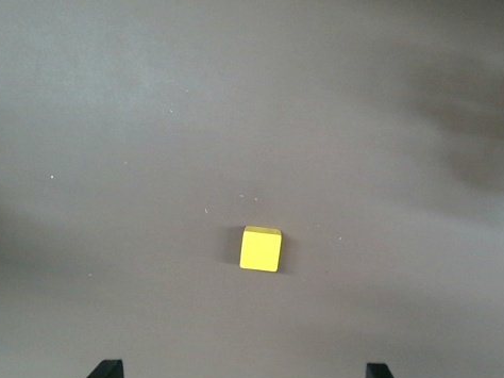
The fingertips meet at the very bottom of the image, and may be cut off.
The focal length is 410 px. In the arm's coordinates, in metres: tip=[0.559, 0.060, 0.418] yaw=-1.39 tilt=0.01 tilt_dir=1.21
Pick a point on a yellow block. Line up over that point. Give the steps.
Yellow block: at (259, 252)
Spot straight below the gripper: (266, 237)
Offset right in the picture ~ -0.009 m
Offset up in the picture ~ -0.020 m
Picture right, in the arm's axes = (cos(yaw), sin(yaw)) = (cos(-1.39), sin(-1.39)) = (0.180, -0.984)
Picture up, in the arm's axes = (-sin(yaw), cos(yaw)) = (0.984, 0.180)
Move = offset right * picture right + offset up * picture up = -0.009 * (0.180, -0.984) + (-0.020) * (0.984, 0.180) = (-0.021, 0.005) m
Goal = tip + move = (0.559, 0.060) + (-0.021, 0.005) = (0.538, 0.065) m
Length of the move = sqrt((-0.021)**2 + 0.005**2) = 0.022 m
Lined up already (within 0.02 m)? 0.022 >= 0.02, so no
